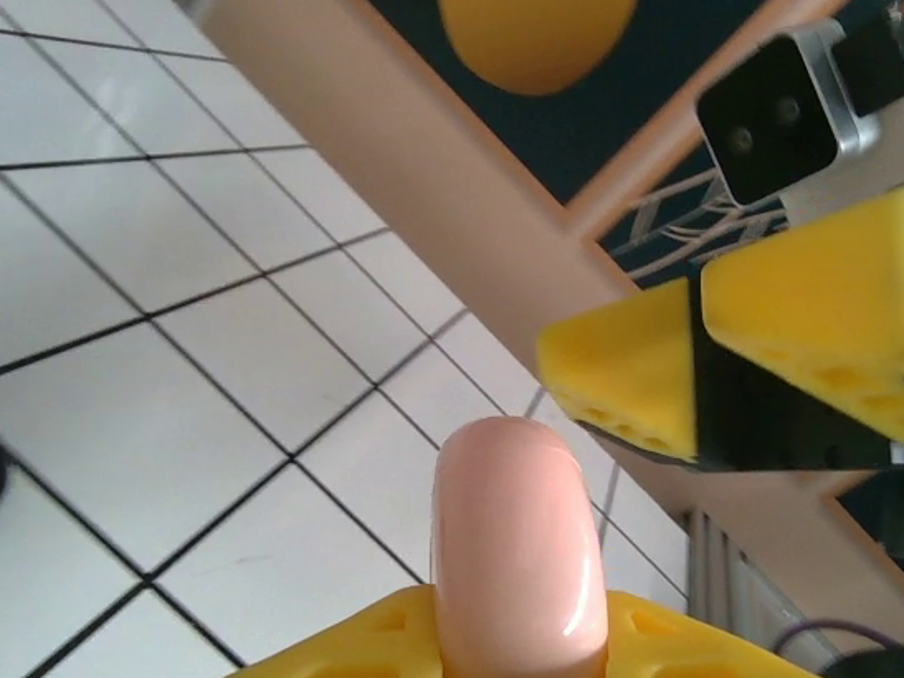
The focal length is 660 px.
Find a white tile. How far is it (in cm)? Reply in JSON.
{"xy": [139, 442], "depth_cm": 27.9}
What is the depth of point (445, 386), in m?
0.485
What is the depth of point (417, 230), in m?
0.657
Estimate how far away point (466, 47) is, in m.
0.590
